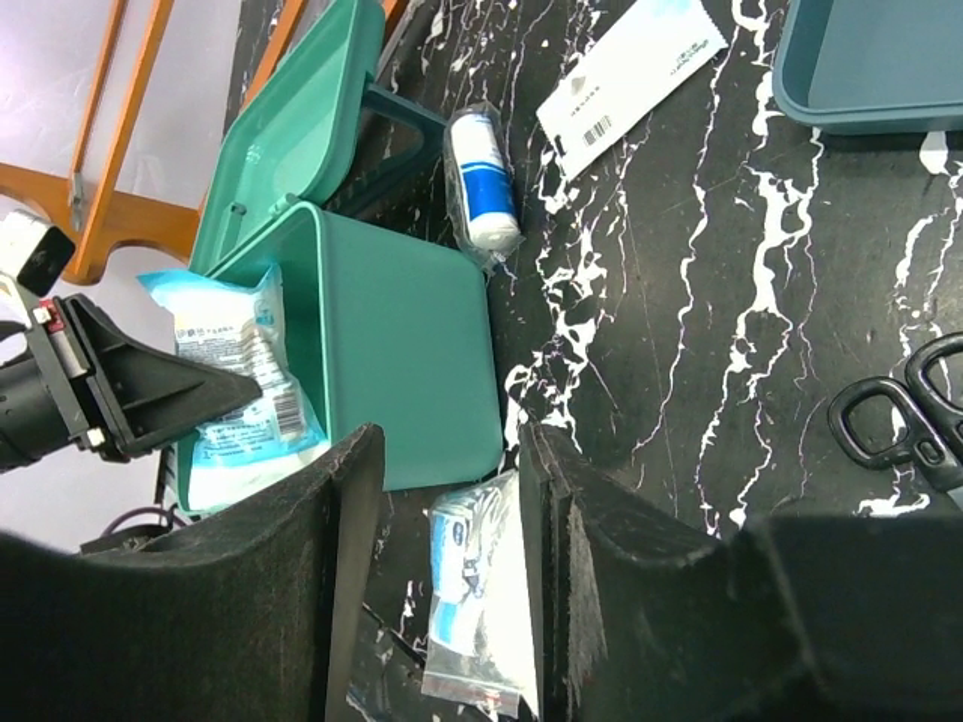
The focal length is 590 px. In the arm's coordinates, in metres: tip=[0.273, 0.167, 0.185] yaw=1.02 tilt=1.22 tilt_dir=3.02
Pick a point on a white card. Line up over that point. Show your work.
White card: at (664, 38)
Where the gripper would land: (734, 441)
Gap right in the image ≈ -0.018 m
Gap up in the image ≈ 0.205 m
Image right, in the arm's axes = (cos(yaw), sin(yaw)) = (cos(1.02), sin(1.02)) = (0.523, 0.852)
Image up, in the arm's axes = (-sin(yaw), cos(yaw)) = (-0.852, 0.523)
Move = gap right * image right + gap up * image up = -0.018 * (0.523, 0.852) + 0.205 * (-0.852, 0.523) = (-0.184, 0.092) m
Target = tip + move = (0.273, 0.167) + (-0.184, 0.092) = (0.089, 0.259) m
Distance to move = sqrt((-0.184)^2 + 0.092^2) = 0.206 m
Lined up before the move (within 0.02 m)? 0.206 >= 0.02, so no
